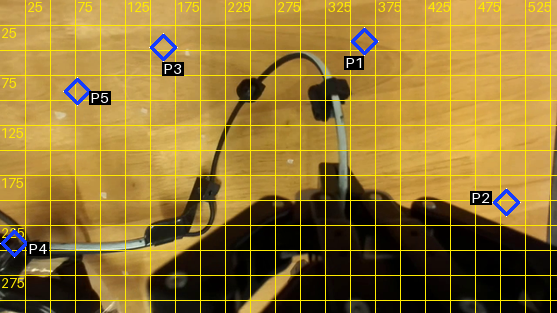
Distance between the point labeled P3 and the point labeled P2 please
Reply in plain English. roughly 0.378 metres
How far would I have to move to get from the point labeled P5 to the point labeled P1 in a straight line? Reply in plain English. They're about 0.243 metres apart.
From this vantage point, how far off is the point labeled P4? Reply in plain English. I'd say 0.213 metres.
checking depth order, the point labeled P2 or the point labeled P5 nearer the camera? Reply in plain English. The point labeled P5, I think.
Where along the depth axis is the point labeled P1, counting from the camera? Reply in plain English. Estimated at 0.283 metres.
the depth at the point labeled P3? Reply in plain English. 0.258 metres, roughly.
